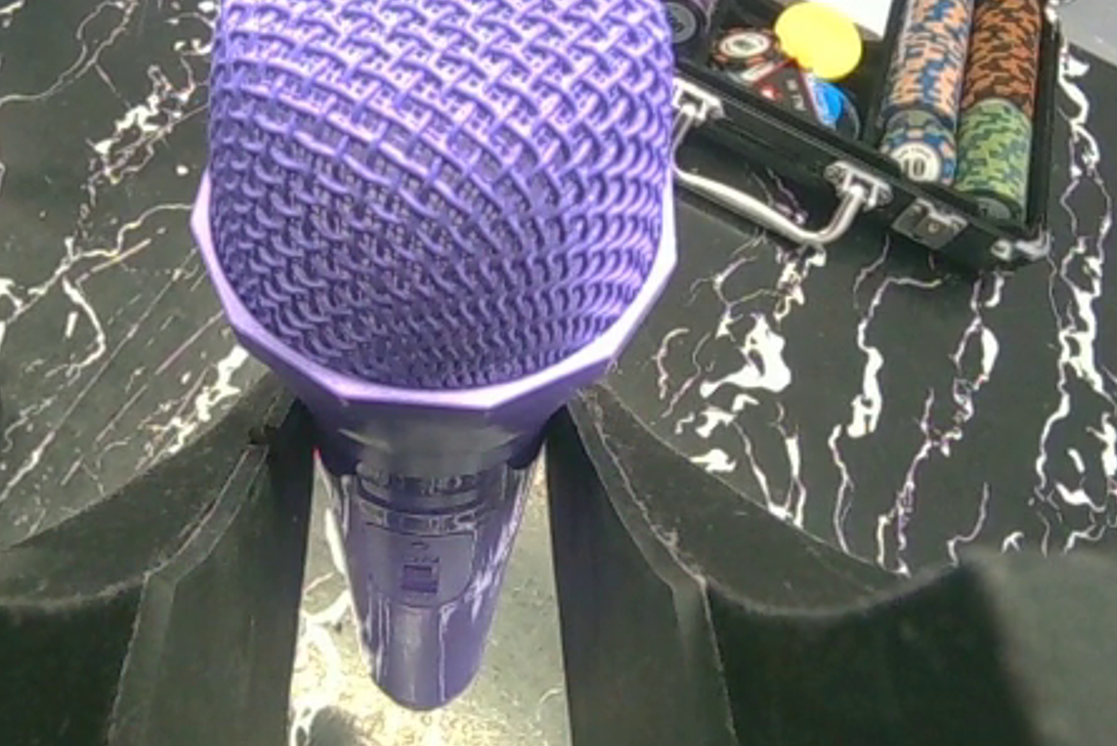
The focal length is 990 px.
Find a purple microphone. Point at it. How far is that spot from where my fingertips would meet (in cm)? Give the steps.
Where the fingertips would meet: pixel (433, 384), depth: about 14.9 cm
Purple microphone: pixel (432, 217), depth: about 7.7 cm
Forward = object depth - fingertip depth = 7.7 - 14.9 = -7.2 cm
Right of the fingertips: about 0.1 cm
Down from the fingertips: about -2.3 cm
Total distance = sqrt(forward^2 + right^2 + down^2) = sqrt((-7.2)^2 + 0.1^2 + (-2.3)^2) = 7.6 cm
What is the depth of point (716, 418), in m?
0.445
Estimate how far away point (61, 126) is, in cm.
44.8
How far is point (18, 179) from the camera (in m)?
0.430
